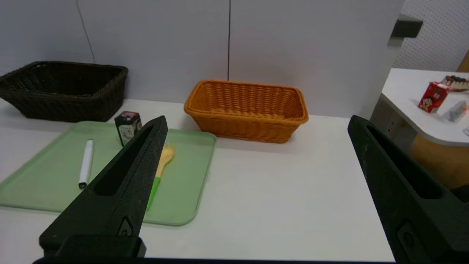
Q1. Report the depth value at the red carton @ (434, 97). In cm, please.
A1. The red carton @ (434, 97) sits about 75.6 cm away.

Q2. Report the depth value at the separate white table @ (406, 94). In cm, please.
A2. The separate white table @ (406, 94) sits about 87.6 cm away.

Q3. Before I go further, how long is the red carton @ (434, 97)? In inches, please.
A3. Around 3.7 in, longest side.

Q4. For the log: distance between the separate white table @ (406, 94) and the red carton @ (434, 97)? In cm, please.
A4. Best guess: 12.4 cm.

